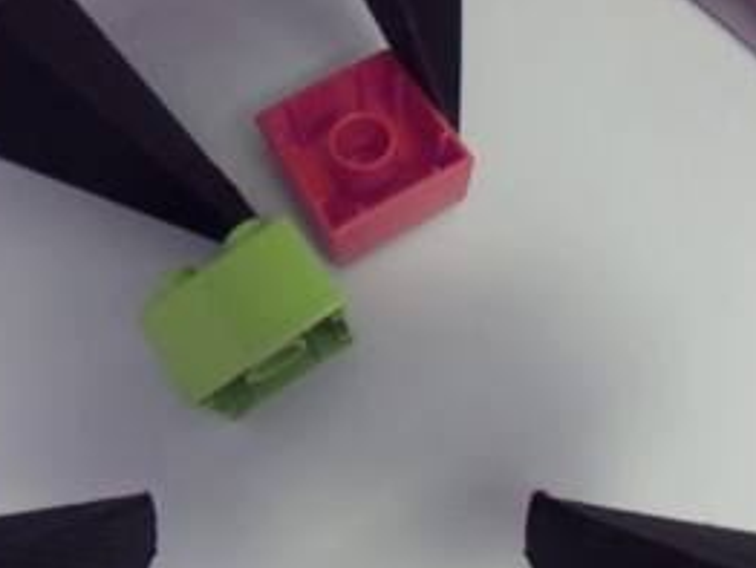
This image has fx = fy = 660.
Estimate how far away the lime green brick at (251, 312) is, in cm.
11.3
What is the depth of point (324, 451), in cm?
13.3
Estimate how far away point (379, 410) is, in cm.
13.4
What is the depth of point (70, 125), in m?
0.092
